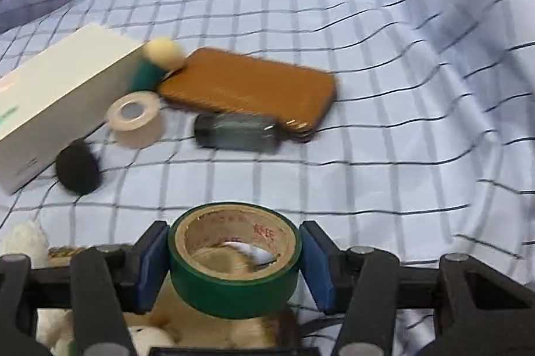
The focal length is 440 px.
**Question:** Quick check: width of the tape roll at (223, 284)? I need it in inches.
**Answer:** 1.4 inches.

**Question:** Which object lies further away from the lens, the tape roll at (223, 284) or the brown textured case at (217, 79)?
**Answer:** The brown textured case.

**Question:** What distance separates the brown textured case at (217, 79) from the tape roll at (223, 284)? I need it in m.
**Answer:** 0.296 meters.

